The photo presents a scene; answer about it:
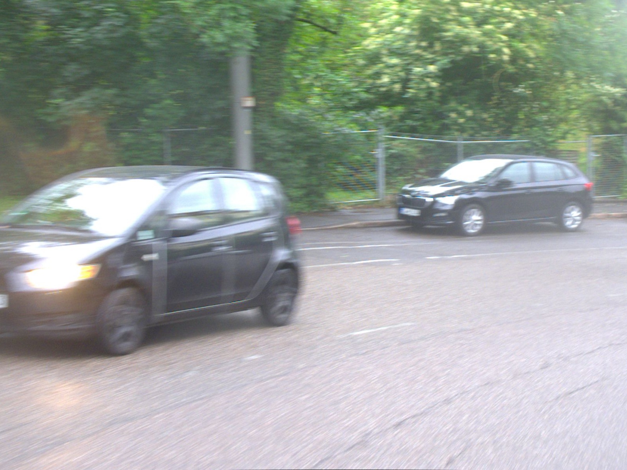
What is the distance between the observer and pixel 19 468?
692cm

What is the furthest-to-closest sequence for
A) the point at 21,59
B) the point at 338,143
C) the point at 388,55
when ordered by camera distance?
the point at 388,55 → the point at 21,59 → the point at 338,143

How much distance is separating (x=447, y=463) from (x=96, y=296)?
415cm

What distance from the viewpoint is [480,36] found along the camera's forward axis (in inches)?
1232

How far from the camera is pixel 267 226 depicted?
1267 centimetres

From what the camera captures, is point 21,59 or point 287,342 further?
point 21,59

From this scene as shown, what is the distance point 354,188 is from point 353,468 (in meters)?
23.3

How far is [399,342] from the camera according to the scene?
1225 centimetres

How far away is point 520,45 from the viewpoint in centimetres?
3219

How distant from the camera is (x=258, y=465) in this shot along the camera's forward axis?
7347 mm

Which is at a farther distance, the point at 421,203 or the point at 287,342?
the point at 421,203

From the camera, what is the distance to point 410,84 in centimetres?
3215

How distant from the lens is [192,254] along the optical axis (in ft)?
38.3

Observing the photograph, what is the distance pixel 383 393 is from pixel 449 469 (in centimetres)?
229

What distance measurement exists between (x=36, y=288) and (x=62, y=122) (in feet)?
59.1

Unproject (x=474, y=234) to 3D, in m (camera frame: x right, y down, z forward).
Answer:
(3.01, -0.01, 25.01)

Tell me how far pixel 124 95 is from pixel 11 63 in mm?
3891

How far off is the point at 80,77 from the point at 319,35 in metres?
5.34

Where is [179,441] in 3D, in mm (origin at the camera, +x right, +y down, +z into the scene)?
(-771, 1182, 7736)

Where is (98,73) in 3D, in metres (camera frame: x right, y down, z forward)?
(-4.44, -3.31, 27.78)

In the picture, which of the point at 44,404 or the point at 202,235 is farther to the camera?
the point at 202,235

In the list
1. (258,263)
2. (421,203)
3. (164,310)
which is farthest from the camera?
(421,203)

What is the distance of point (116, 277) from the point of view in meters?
11.0
